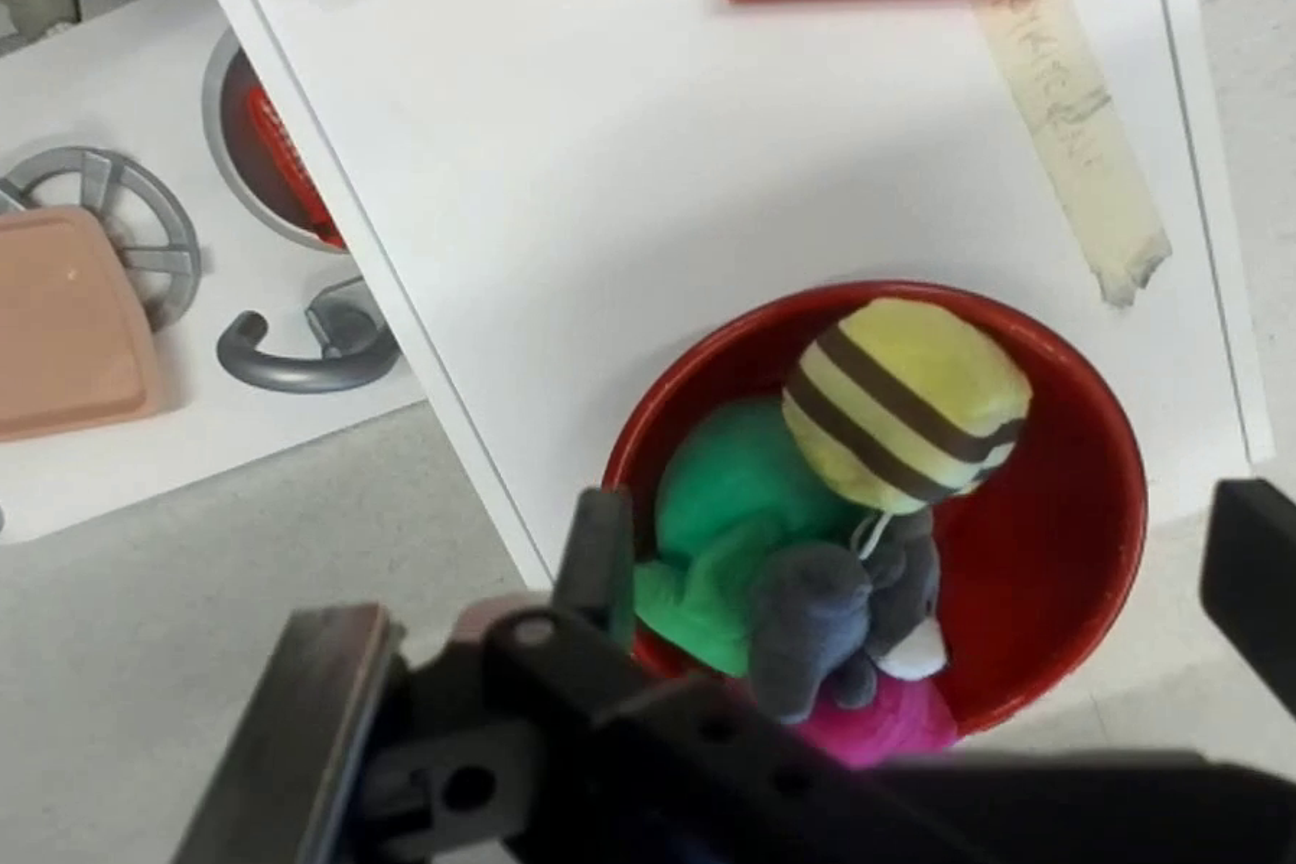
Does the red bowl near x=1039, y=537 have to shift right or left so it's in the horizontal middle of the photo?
left

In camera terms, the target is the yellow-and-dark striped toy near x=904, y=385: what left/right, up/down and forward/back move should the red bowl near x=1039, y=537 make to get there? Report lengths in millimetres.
left by 59, up by 46, back by 94

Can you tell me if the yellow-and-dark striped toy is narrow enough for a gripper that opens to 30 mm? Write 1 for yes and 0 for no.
0

